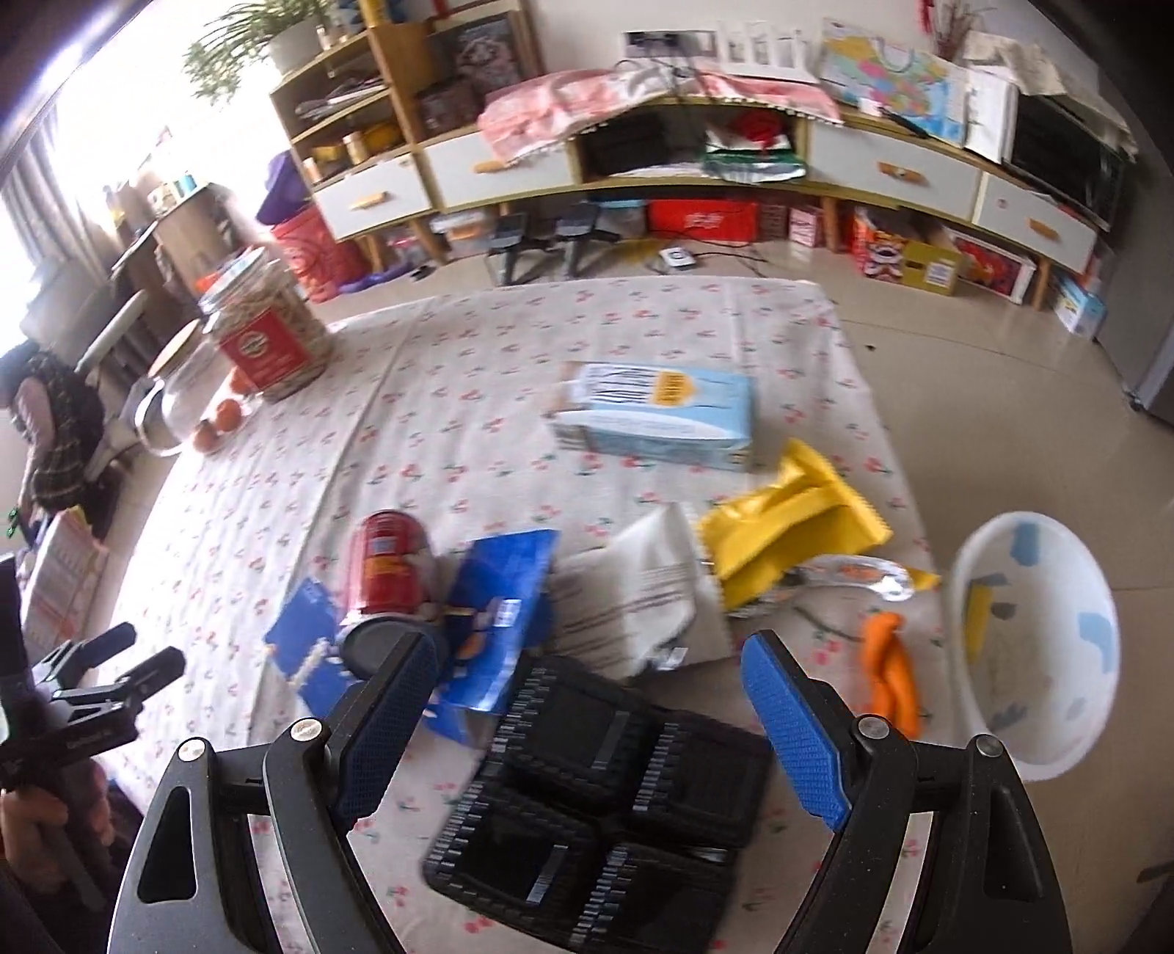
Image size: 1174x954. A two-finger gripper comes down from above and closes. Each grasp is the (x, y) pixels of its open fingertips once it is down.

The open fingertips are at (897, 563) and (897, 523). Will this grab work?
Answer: No

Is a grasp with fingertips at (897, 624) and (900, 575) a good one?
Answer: Yes

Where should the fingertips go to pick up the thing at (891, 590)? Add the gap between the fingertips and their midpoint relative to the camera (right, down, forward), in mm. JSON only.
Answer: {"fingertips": [[838, 597], [936, 591]], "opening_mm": 72, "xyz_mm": [150, 38, 186]}

